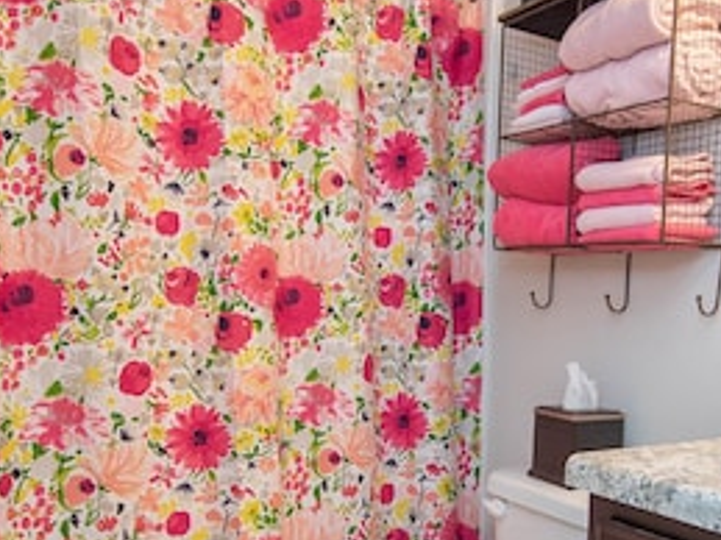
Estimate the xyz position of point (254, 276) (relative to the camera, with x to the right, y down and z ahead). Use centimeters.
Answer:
(-23, 3, 180)

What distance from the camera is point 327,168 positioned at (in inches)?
73.8

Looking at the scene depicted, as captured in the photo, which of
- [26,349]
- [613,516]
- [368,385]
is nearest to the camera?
[613,516]

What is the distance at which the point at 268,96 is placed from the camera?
1.83m

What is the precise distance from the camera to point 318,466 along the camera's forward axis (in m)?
1.85

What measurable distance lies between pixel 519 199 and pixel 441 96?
1.60ft

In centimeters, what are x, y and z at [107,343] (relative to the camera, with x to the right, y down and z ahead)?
(-51, 16, 165)

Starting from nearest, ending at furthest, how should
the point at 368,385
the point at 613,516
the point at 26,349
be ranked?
the point at 613,516 → the point at 26,349 → the point at 368,385

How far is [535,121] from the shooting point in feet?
5.47

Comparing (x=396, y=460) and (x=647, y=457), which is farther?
(x=396, y=460)

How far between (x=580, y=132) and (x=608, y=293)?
0.36 m

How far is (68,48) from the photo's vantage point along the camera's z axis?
1654 mm

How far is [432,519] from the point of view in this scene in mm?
2004

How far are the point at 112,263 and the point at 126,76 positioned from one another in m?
0.38

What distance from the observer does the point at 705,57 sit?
53.7 inches

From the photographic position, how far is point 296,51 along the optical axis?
6.11 ft

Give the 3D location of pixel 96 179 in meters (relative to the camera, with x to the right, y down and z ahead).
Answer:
(-0.52, -0.17, 1.66)

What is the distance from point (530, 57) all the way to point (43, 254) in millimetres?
1218

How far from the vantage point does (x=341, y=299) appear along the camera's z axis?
188cm

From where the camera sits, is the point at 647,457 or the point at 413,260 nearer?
the point at 647,457

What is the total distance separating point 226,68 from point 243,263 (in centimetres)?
43

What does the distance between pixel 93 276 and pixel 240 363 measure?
35 centimetres
